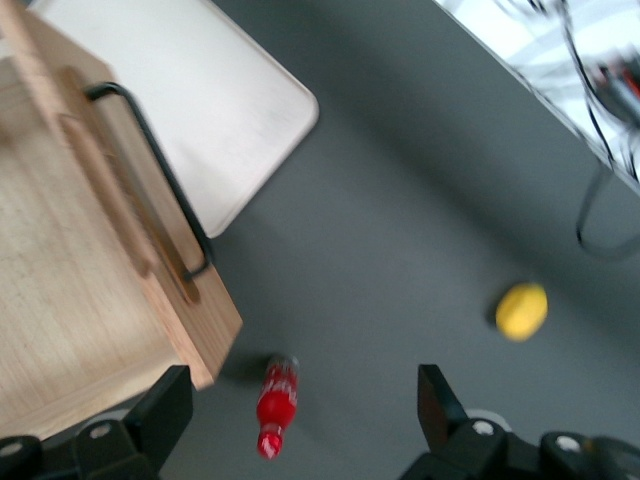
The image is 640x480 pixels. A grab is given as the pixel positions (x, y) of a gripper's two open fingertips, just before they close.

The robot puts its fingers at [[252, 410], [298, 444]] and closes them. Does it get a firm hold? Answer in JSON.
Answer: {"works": true}

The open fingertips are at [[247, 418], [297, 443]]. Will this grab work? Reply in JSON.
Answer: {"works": true}

